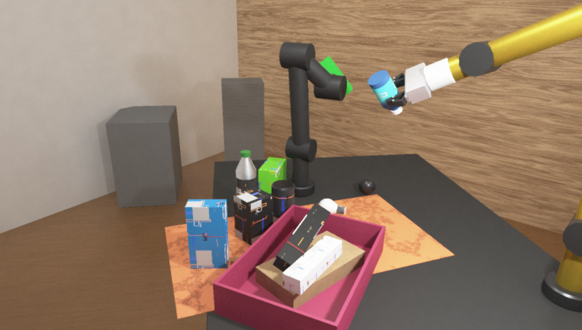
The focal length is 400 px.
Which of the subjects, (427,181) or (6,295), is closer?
(427,181)

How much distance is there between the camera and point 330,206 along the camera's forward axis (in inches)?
46.37

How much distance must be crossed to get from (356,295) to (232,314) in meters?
0.251

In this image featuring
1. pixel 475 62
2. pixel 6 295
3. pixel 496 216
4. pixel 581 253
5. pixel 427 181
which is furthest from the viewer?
pixel 6 295

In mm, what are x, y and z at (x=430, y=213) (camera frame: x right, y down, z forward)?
(434, 152, 1237)

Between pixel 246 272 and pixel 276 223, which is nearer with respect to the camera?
pixel 246 272

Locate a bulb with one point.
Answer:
(332, 207)

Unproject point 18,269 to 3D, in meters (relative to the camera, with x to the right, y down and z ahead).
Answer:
(-1.536, 0.591, 2.232)

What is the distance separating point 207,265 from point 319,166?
743mm

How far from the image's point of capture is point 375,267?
97.0 centimetres

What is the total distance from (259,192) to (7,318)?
164.8 centimetres

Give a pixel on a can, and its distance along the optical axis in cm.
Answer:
(282, 197), 110.3 cm

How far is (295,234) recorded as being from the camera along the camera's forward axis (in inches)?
35.72

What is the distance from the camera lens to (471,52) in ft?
3.004

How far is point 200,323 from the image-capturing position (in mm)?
1882

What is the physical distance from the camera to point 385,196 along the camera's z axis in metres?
1.339

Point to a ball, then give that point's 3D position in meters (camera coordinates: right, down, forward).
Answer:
(367, 185), at (0.254, 0.070, 1.321)

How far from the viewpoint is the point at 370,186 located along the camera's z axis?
1321 mm

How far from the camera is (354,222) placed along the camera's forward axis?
1.036 meters

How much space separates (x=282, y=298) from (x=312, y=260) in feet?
0.337

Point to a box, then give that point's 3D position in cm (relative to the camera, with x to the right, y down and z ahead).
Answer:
[207, 233], at (-19.2, 15.9, 91.7)
